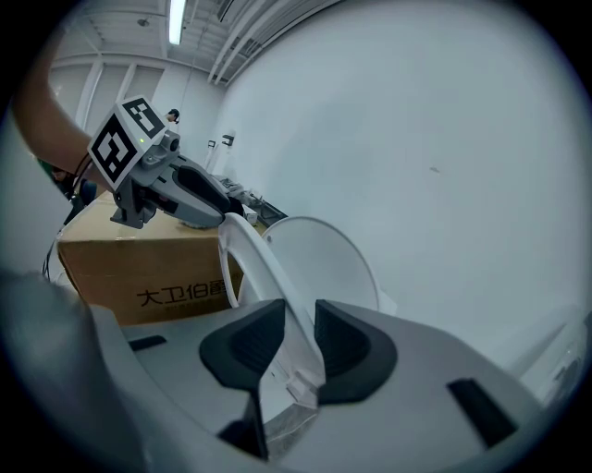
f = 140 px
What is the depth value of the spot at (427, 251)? Roughly 289 millimeters
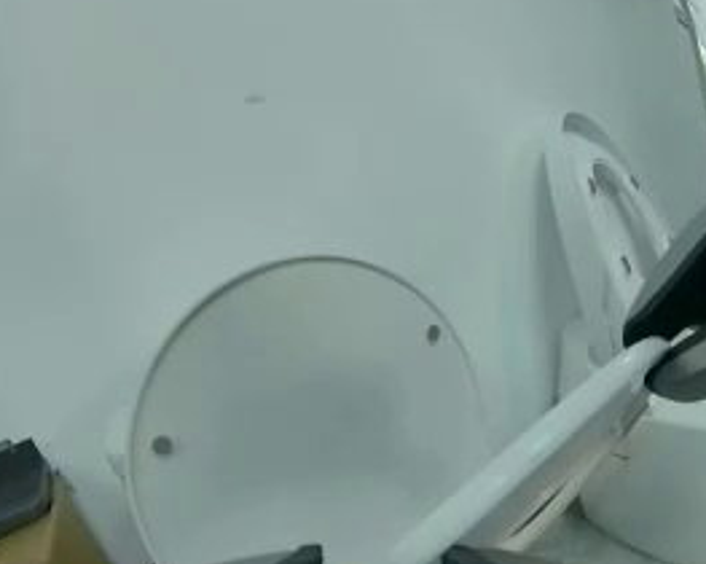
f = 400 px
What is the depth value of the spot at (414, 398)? Roughly 390 millimeters
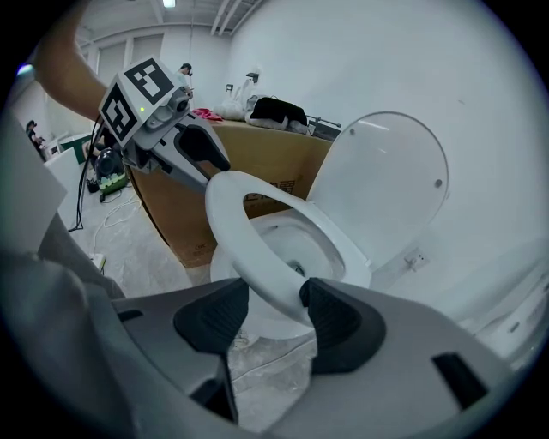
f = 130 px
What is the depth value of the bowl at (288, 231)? Roughly 507 millimeters
